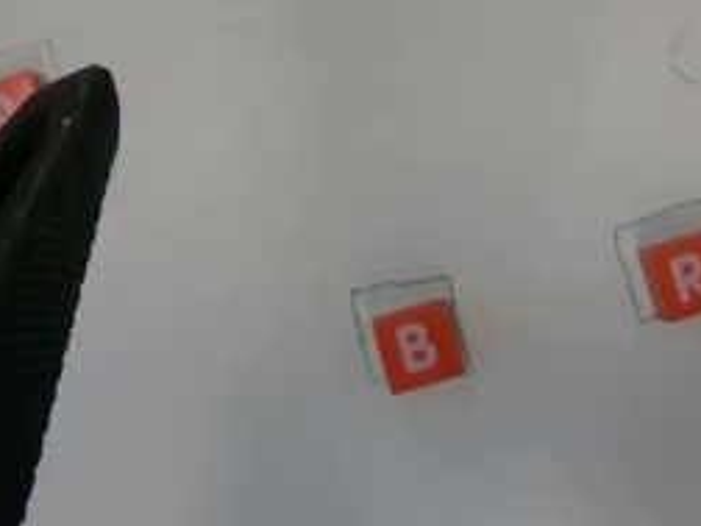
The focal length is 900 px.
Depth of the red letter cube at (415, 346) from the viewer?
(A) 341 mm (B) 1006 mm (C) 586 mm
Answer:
(A)
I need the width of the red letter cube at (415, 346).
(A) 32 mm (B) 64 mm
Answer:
(A)
